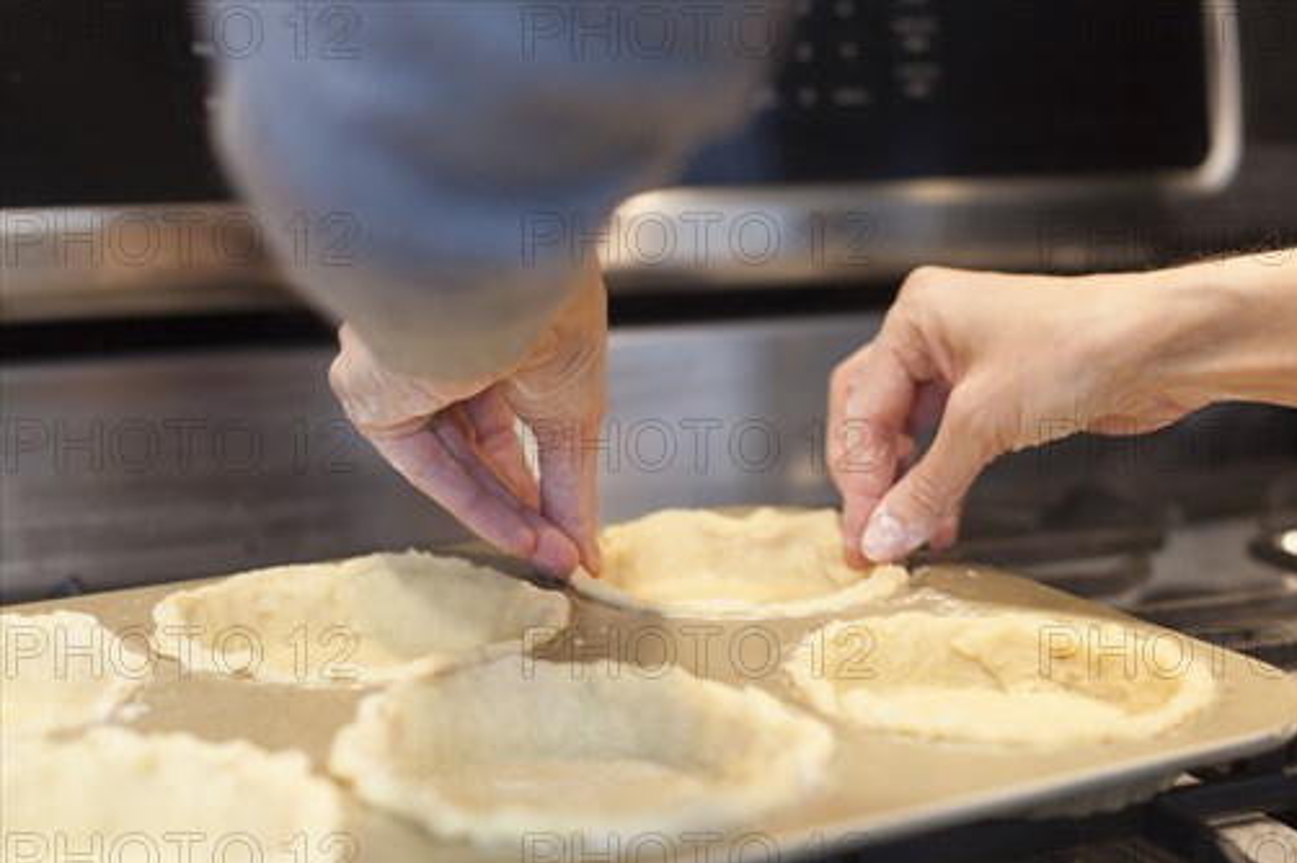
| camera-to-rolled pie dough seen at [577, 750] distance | 58 centimeters |
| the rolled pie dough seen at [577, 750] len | 12 centimeters |
